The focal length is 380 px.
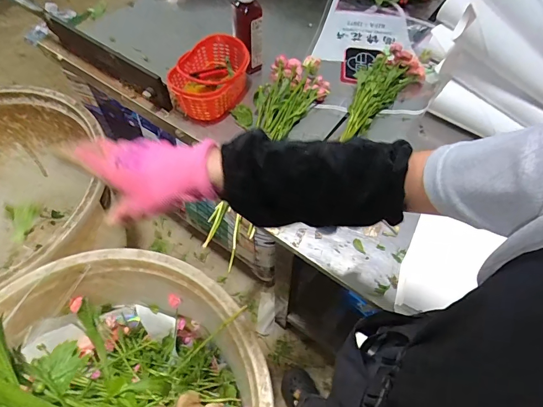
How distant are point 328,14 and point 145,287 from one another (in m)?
0.96

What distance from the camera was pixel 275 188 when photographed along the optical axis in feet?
1.14

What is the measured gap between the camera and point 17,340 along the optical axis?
36.33 inches

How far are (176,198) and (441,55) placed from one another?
945 mm

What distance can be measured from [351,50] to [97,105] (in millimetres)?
807

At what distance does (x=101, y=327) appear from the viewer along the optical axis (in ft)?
3.45

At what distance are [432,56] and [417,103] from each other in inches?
6.58

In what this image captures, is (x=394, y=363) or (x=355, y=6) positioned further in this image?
(x=355, y=6)

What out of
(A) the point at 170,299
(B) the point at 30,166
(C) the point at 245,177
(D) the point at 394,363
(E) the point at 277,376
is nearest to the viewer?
(C) the point at 245,177

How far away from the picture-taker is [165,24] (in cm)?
122.7

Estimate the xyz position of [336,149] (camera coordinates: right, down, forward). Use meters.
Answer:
(0.063, -0.052, 0.363)

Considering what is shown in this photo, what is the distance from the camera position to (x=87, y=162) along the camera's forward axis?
0.36m

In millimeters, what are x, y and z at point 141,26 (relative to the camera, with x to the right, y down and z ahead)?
(-415, -566, 1203)

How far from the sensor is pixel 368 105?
2.872ft

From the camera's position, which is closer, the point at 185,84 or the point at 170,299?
the point at 185,84

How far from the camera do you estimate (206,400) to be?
1061 millimetres

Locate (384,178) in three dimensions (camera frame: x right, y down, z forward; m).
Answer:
(0.107, -0.024, 0.357)

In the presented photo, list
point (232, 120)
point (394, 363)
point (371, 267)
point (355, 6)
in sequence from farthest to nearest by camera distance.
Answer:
point (355, 6), point (232, 120), point (371, 267), point (394, 363)

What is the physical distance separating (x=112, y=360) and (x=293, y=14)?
116.3cm

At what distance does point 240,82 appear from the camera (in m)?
0.91

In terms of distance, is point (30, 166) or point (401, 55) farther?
point (30, 166)

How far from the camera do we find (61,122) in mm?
1332

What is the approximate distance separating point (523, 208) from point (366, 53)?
87.5 centimetres
